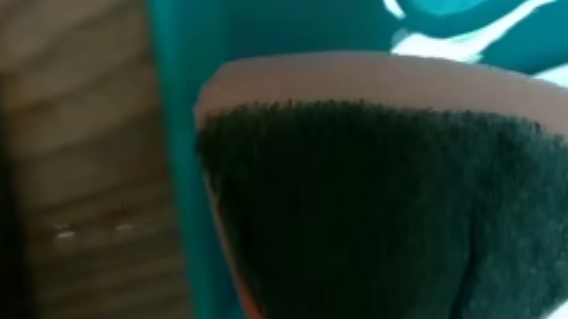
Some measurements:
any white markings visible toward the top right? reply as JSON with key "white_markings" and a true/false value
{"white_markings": true}
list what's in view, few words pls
dark fuzzy pad with pinkish rim, teal item with white markings, brown wood-grain surface
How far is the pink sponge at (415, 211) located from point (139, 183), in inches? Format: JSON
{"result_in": 4}
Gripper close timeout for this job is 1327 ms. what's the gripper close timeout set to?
The gripper close timeout is 1327 ms.
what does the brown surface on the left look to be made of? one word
wood
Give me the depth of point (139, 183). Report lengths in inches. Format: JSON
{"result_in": 7}
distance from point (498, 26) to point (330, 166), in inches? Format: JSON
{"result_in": 3}
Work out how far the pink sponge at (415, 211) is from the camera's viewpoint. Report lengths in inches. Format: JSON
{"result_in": 3}
